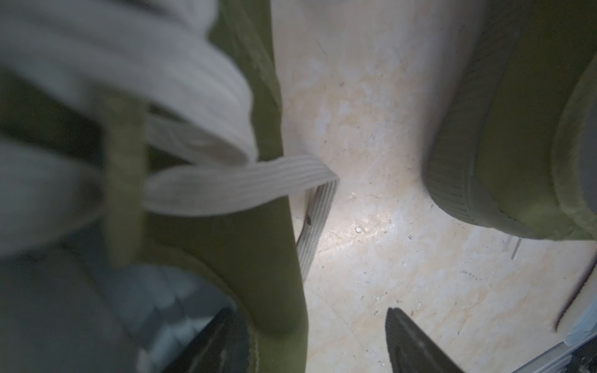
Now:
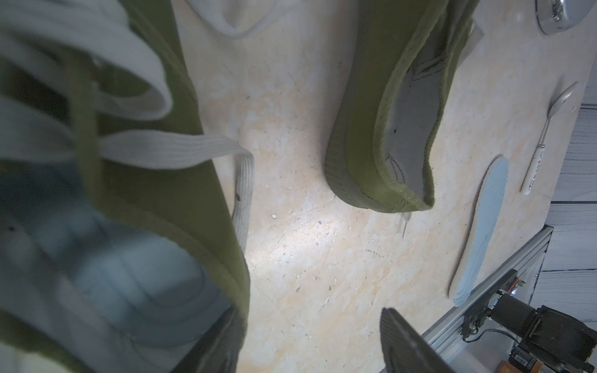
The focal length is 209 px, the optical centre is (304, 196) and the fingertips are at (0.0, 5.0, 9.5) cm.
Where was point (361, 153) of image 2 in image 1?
[523, 156]
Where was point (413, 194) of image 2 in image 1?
[594, 217]
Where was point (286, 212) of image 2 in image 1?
[373, 225]
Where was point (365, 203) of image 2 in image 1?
[493, 222]
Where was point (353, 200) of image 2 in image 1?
[472, 217]
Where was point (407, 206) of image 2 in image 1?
[575, 233]
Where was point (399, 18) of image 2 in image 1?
out of view
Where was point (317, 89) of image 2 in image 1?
[428, 66]
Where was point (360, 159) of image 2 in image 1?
[517, 165]
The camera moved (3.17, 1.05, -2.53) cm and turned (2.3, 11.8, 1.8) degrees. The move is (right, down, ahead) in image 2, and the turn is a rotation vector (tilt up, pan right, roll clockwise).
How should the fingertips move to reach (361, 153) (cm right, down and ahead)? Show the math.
In image 1: (523, 156)
Lens distortion: small
Corrected for the turn = (523, 156) rotated by (-2.3, -11.8, -1.8) degrees = (446, 165)
Disparity in x = 446 - 361 = 85 px
Pixels from centre = 446 - 304 = 142 px
Depth = (focal length * move right - pixels from centre * move ahead) / disparity = (209 * 3.17 - 142 * (-2.53)) / 85 = (662.53 - (-359.26)) / 85 = 1021.79 / 85 = 12.0 cm
Right of the camera: about 3.3 cm
Down from the camera: about -2.3 cm
Offset = (right, down, depth) - fingertips = (3.3, -2.3, 12.0) - (0.0, 5.0, 9.5) = (3.3, -7.3, 2.5) cm
Between the fingers? no
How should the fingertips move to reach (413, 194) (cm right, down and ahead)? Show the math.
In image 1: (594, 217)
Lens distortion: small
Corrected for the turn = (594, 217) rotated by (-2.3, -11.8, -1.8) degrees = (496, 214)
Disparity in x = 496 - 413 = 83 px
Pixels from centre = 496 - 304 = 192 px
Depth = (focal length * move right - pixels from centre * move ahead) / disparity = (209 * 3.17 - 192 * (-2.53)) / 83 = (662.53 - (-485.76)) / 83 = 1148.29 / 83 = 13.8 cm
Right of the camera = (x - centre x) * depth / focal length = (413 - 304) * 13.8 / 209 = 7.2 cm
Down from the camera = (y - centre y) * depth / focal length = (194 - 196) * 13.8 / 209 = -0.1 cm
Offset = (right, down, depth) - fingertips = (7.2, -0.1, 13.8) - (0.0, 5.0, 9.5) = (7.2, -5.1, 4.3) cm
Between the fingers? no
